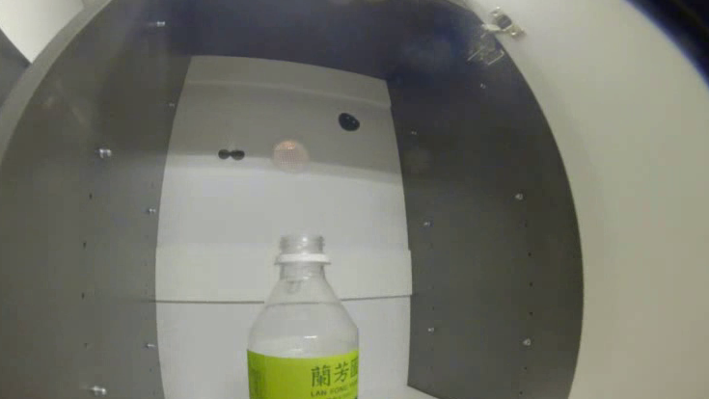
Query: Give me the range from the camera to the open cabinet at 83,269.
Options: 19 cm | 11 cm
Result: 11 cm
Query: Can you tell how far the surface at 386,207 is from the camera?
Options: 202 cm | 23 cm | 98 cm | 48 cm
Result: 48 cm
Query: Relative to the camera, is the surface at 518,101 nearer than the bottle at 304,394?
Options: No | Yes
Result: No
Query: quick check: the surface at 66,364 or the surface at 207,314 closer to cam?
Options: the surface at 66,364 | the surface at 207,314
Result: the surface at 66,364
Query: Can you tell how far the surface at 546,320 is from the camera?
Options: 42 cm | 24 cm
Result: 24 cm
